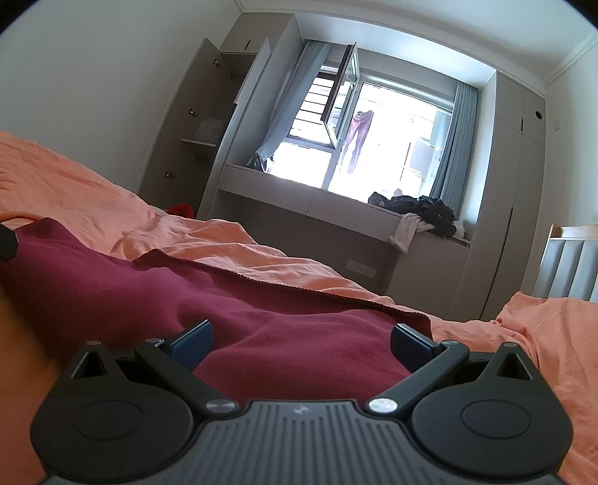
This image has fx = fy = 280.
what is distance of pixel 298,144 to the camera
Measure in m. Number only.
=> 2.36
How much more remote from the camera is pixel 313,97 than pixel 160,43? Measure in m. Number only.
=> 1.10
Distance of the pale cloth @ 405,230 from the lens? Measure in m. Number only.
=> 1.58
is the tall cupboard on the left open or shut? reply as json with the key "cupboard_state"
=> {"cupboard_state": "open"}
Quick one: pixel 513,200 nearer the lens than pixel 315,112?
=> yes
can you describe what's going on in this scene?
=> it's a low view across a bed with rumpled orange bedding and a dark red cloth lying on top, with a black two-fingered gripper in the foreground. behind it there's a window with grey curtains, a ledge with a pile of clothes on it, and tall built-in cupboards on either side.
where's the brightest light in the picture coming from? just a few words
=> the window at the back
